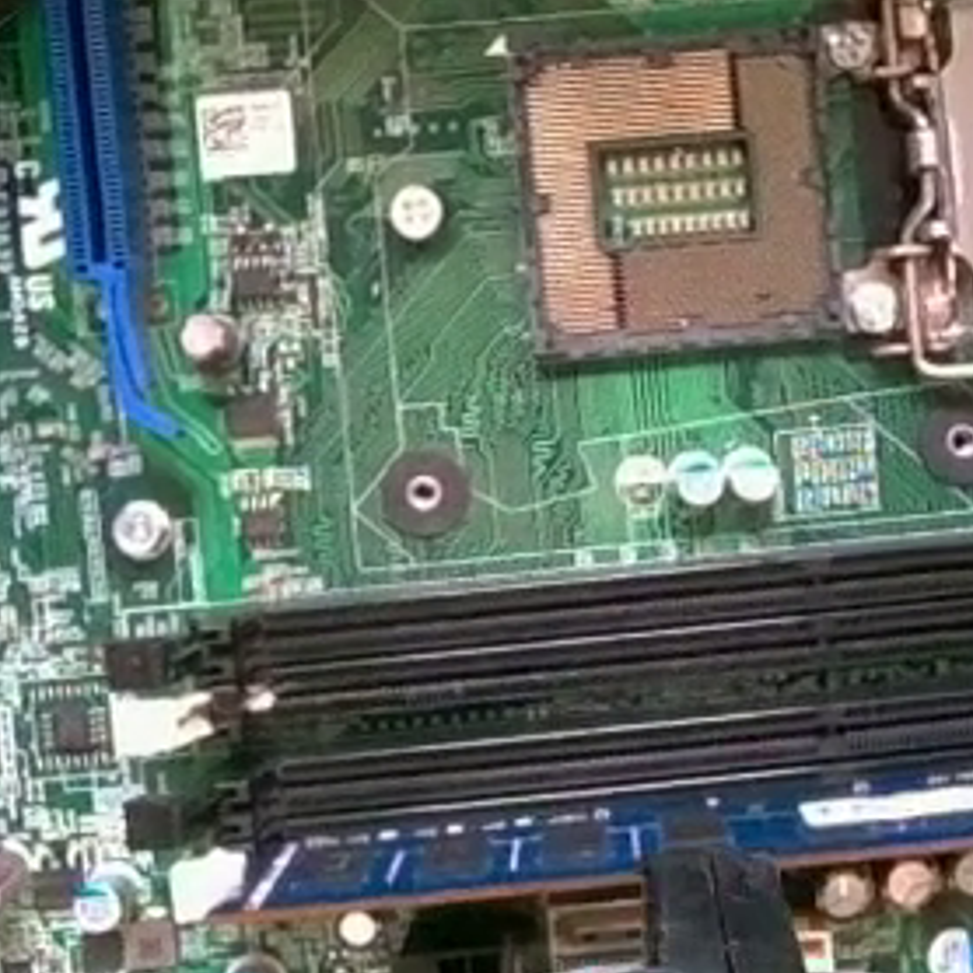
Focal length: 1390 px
Would the open CPU socket at (670, 197) be narrow enough for fingers opened to 9.8 centimeters?
A. No B. Yes
Answer: B. Yes
how far and which way, in camera directions (left/right, up/down, forward/back), is the ram at (540, 855) from the open CPU socket at (670, 197)?
A. left: 2 centimeters, up: 9 centimeters and back: 2 centimeters B. left: 2 centimeters, down: 9 centimeters and back: 2 centimeters
Answer: B. left: 2 centimeters, down: 9 centimeters and back: 2 centimeters
